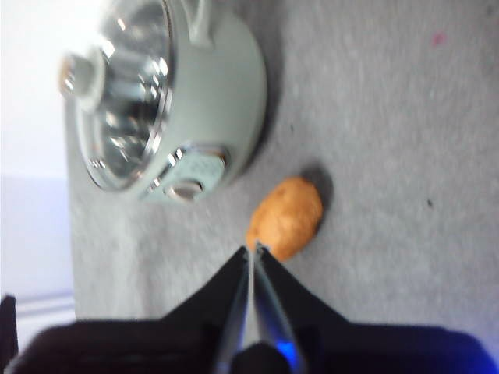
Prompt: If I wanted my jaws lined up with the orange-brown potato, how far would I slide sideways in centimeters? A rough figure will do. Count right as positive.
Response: 3

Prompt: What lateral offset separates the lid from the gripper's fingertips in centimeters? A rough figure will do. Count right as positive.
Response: -15

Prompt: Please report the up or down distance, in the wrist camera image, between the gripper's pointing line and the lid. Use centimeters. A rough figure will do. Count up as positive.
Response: 3

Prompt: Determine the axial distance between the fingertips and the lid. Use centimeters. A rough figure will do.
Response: 25

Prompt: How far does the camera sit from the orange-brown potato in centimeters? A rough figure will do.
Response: 33

